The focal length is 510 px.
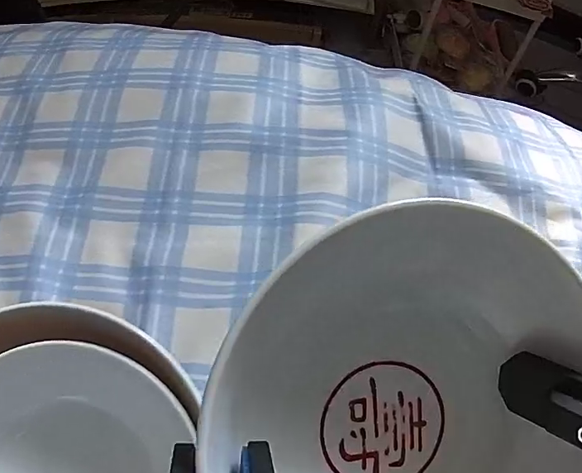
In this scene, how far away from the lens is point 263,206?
288 mm

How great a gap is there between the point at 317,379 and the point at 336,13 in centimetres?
98.2

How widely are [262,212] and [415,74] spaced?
196 millimetres

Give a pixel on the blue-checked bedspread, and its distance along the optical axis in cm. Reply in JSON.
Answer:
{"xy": [81, 186], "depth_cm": 28.4}

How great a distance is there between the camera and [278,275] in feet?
0.367

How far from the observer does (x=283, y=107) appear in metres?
0.328

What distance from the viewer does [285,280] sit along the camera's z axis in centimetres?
11.5

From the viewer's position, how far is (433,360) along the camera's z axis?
0.151m

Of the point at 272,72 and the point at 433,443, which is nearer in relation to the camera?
the point at 433,443

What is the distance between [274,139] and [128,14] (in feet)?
2.454

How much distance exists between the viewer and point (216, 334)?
24.5 cm

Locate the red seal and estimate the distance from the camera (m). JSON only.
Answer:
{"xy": [403, 401], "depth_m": 0.150}

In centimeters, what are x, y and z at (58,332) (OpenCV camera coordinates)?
(-9.0, 3.5, 18.0)

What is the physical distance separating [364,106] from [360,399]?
0.770 ft

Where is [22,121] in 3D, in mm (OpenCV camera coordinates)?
(-176, -84, 306)

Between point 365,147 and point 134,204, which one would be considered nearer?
point 134,204

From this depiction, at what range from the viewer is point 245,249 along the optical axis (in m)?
0.272

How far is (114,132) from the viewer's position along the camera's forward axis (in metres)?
0.305

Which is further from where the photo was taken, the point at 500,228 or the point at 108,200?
the point at 108,200
